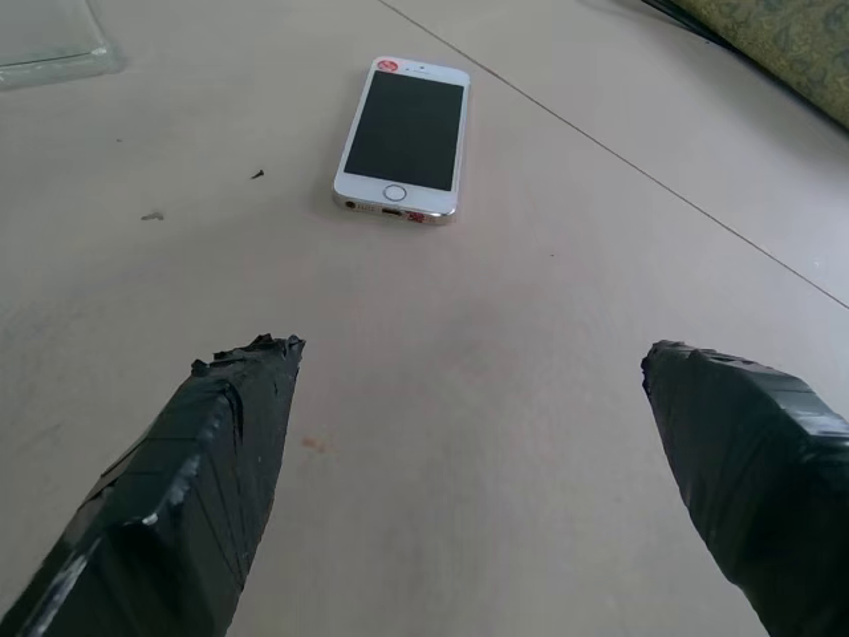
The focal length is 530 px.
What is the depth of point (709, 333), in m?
0.21
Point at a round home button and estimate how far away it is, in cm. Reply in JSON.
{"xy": [393, 193], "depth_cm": 23.1}
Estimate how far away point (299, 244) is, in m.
0.22
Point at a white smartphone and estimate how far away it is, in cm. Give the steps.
Location: (402, 158)
Opposite edges: (350, 129), (462, 150)
Size in pixels = sqrt((462 - 350)^2 + (150 - 129)^2) = 114 px
Physical size: about 5.5 cm
Depth = focal length * physical size / size in pixels = 530 * 5.5 / 114 = 25.6 cm
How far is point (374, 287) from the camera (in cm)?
20.7
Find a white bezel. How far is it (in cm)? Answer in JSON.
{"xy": [358, 189], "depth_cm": 23.0}
